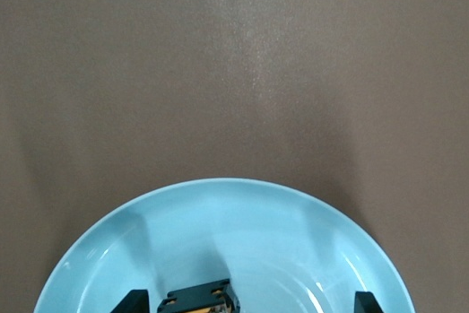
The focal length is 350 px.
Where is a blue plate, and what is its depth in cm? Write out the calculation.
Position in the image: (295, 257)
Edge pixels: (61, 259), (412, 306)
Size in the image = √((412 - 61)² + (306 - 259)²) = 354 px
Physical size ≈ 16.1 cm
Depth = focal length · physical size / size in the image = 350 · 16.1 / 354 = 15.9 cm
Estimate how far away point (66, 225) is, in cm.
17.2
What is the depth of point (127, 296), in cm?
14.1
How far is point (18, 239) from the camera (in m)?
0.171
